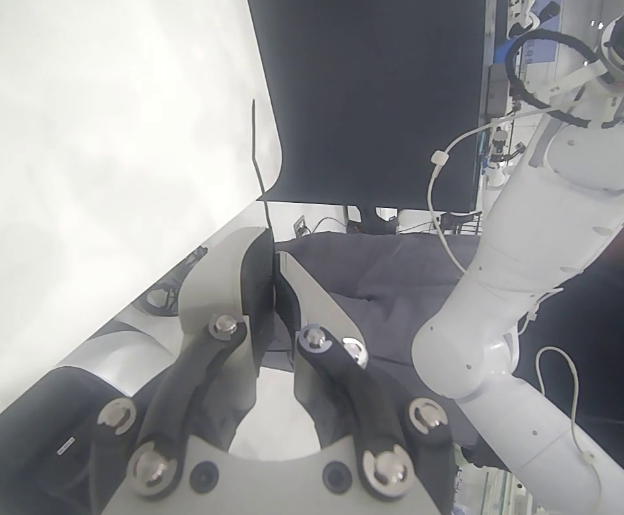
1. At which pixel can you see any strip, and how far away, in cm?
column 254, row 141, 43 centimeters
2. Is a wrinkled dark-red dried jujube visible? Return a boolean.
False
